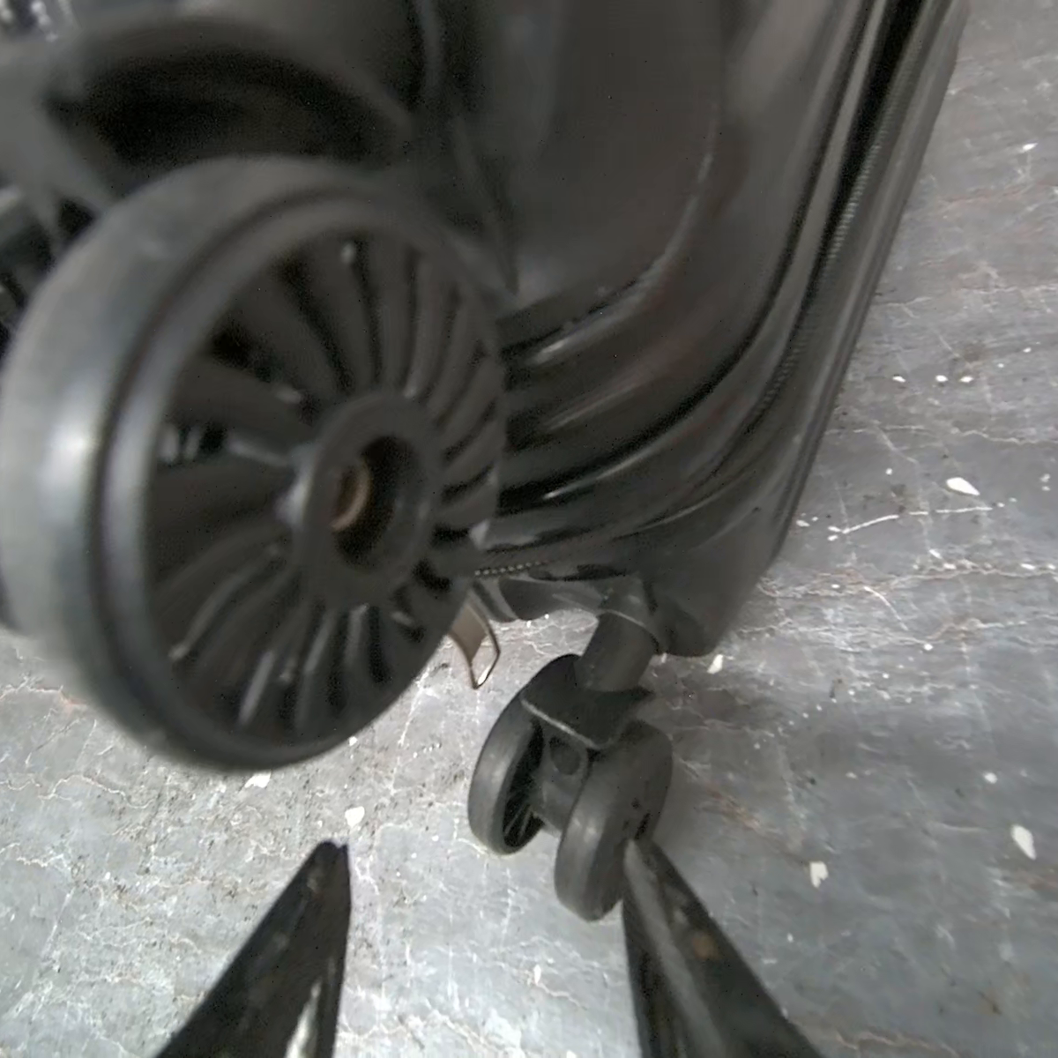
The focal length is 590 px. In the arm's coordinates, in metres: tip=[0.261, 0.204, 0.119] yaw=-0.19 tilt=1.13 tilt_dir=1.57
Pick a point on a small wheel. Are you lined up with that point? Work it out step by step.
Small wheel: pixel (579, 805)
Spot straight below the gripper: (593, 909)
Offset right in the picture ≈ 0.000 m
Offset up in the picture ≈ 0.019 m
Picture right, in the arm's axes = (cos(yaw), sin(yaw)) = (cos(-0.19), sin(-0.19)) = (0.982, -0.189)
Picture up, in the arm's axes = (-sin(yaw), cos(yaw)) = (0.189, 0.982)
Move = offset right × picture right + offset up × picture up = 0.000 × (0.982, -0.189) + 0.019 × (0.189, 0.982) = (0.004, 0.019) m
Goal = tip + move = (0.261, 0.204) + (0.004, 0.019) = (0.265, 0.223) m
Distance to move = √(0.004² + 0.019²) = 0.019 m
Lined up (within 0.02 m)? 0.019 < 0.02, so yes
